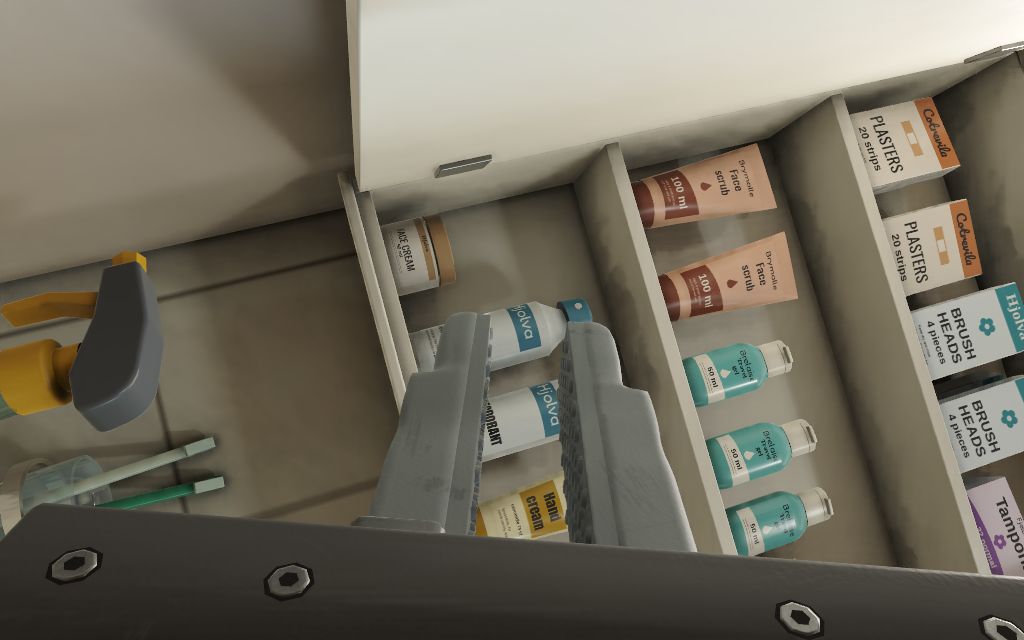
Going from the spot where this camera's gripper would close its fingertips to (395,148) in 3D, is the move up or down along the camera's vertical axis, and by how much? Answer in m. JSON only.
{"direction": "up", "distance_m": 0.096}

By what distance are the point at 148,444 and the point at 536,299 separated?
0.352m

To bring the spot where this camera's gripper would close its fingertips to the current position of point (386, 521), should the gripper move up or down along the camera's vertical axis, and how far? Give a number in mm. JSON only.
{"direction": "down", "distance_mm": 18}

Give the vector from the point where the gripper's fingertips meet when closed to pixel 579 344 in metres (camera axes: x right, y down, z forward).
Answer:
(0.011, -0.003, -0.015)

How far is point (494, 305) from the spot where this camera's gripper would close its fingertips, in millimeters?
468

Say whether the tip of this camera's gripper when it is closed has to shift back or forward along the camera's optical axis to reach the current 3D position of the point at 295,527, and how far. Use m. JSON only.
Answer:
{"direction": "back", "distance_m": 0.089}

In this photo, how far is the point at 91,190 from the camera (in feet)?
1.428

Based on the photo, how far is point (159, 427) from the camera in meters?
0.579

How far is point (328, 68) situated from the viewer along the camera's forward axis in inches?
14.31

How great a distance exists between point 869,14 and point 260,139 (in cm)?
33.7

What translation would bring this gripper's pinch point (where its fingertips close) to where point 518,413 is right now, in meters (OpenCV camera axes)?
(0.002, 0.063, 0.366)

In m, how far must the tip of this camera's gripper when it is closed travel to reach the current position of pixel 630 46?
0.152

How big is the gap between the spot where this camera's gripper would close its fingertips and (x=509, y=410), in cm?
37.1

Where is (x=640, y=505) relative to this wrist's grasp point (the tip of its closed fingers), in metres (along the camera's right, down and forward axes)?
(0.016, 0.019, -0.062)

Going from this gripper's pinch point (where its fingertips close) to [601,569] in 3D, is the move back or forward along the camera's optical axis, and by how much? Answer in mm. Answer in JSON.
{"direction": "back", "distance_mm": 91}

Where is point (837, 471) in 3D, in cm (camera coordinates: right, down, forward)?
(31.4, 14.6, 67.1)

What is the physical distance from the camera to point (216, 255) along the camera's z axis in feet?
1.974

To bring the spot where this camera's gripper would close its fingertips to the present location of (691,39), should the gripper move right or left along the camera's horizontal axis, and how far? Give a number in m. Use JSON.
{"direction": "right", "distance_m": 0.067}

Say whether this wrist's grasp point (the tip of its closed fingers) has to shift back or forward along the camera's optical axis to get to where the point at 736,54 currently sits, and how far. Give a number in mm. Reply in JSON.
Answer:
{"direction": "forward", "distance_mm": 160}

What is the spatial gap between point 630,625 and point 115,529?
53 millimetres
